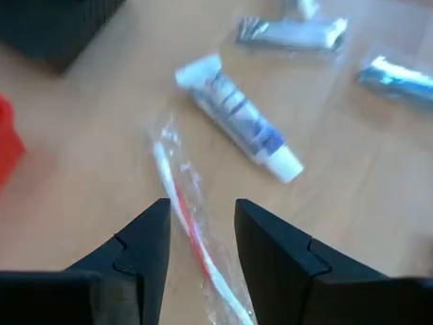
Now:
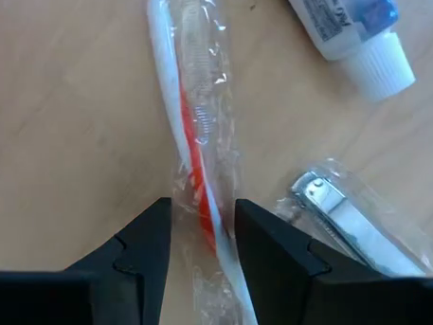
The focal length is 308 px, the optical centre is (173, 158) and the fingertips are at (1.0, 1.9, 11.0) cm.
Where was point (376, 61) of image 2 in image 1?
[280, 163]
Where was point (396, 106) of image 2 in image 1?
[301, 186]
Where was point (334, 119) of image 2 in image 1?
[269, 196]
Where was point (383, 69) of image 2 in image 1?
[285, 166]
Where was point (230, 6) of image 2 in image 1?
[200, 144]
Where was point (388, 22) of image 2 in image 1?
[280, 144]
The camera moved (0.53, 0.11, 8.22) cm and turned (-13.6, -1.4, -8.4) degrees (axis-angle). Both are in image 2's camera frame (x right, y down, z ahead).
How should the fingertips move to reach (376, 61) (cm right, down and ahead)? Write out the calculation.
In image 1: (280, 163)
Lens distortion: small
Without the rotation = (280, 163) rotated by (13.6, 1.4, 8.4) degrees = (294, 106)
Disparity in x = 294 - 376 = -82 px
Pixels from centre = 294 - 173 = 121 px
Depth = (focal length * move right - pixels from centre * move ahead) / disparity = (308 * 0.53 - 121 * 8.22) / (-82) = (163.24 - 994.62) / (-82) = -831.38 / (-82) = 10.1 cm
Right of the camera = (x - centre x) * depth / focal length = (376 - 173) * 10.1 / 308 = 6.7 cm
Down from the camera = (y - centre y) * depth / focal length = (61 - 158) * 10.1 / 308 = -3.2 cm
Offset = (right, down, depth) - fingertips = (6.7, -3.2, 10.1) - (1.0, 1.9, 11.0) = (5.7, -5.1, -0.9) cm
Between the fingers? no
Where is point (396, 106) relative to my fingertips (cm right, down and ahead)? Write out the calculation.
In image 1: (301, 186)
Lens distortion: small
Without the rotation = (301, 186) rotated by (13.6, 1.4, 8.4) degrees = (310, 132)
Disparity in x = 310 - 396 = -86 px
Pixels from centre = 310 - 173 = 137 px
Depth = (focal length * move right - pixels from centre * move ahead) / disparity = (308 * 0.53 - 137 * 8.22) / (-86) = (163.24 - 1126.14) / (-86) = -962.9 / (-86) = 11.2 cm
Right of the camera = (x - centre x) * depth / focal length = (396 - 173) * 11.2 / 308 = 8.1 cm
Down from the camera = (y - centre y) * depth / focal length = (106 - 158) * 11.2 / 308 = -1.9 cm
Offset = (right, down, depth) - fingertips = (8.1, -1.9, 11.2) - (1.0, 1.9, 11.0) = (7.1, -3.8, 0.2) cm
Between the fingers? no
